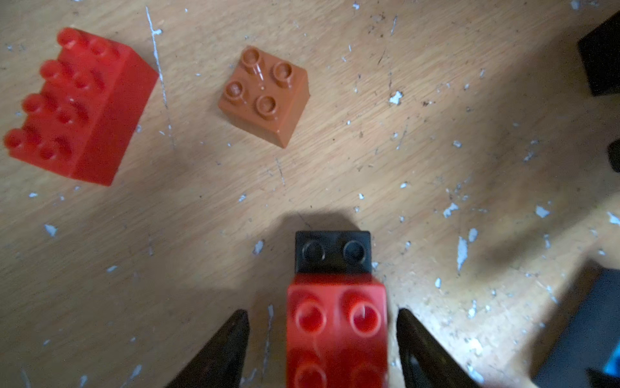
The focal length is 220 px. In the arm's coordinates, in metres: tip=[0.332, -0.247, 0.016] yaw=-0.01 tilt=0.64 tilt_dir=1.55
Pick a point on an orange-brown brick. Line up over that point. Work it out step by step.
Orange-brown brick: pixel (265, 94)
Going straight down, the gripper lands at: (317, 319)
Gap right in the picture ≈ -0.023 m
Gap up in the picture ≈ 0.089 m
Picture right, in the arm's axes = (cos(yaw), sin(yaw)) = (cos(-0.01), sin(-0.01)) = (1.000, -0.010)
Picture up, in the arm's axes = (-sin(yaw), cos(yaw)) = (0.010, 1.000)
Move = gap right · picture right + gap up · picture up = -0.023 · (1.000, -0.010) + 0.089 · (0.010, 1.000) = (-0.022, 0.089) m
New position = tip + move = (0.332, -0.247) + (-0.022, 0.089) = (0.310, -0.158) m
Distance to move = √((-0.022)² + 0.089²) = 0.092 m
Already lined up (within 0.02 m)? 0.092 ≥ 0.02, so no
